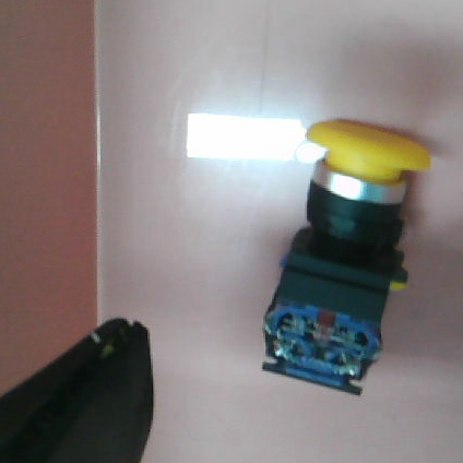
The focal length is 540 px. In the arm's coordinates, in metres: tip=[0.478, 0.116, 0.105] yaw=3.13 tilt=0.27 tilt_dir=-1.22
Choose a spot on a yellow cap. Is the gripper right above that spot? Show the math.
Yellow cap: pixel (368, 153)
Going straight down, the gripper lands at: (336, 299)
Gap right in the image ≈ 0.011 m
Gap up in the image ≈ 0.042 m
Image right, in the arm's axes = (cos(yaw), sin(yaw)) = (cos(3.13), sin(3.13)) = (-1.000, 0.012)
Image up, in the arm's axes = (-sin(yaw), cos(yaw)) = (-0.012, -1.000)
Move = gap right × image right + gap up × image up = 0.011 × (-1.000, 0.012) + 0.042 × (-0.012, -1.000) = (-0.012, -0.042) m
New position = tip + move = (0.478, 0.116) + (-0.012, -0.042) = (0.466, 0.074) m
Length of the move = √((-0.012)² + (-0.042)²) = 0.044 m
Lined up (within 0.02 m)? 0.044 ≥ 0.02, so no
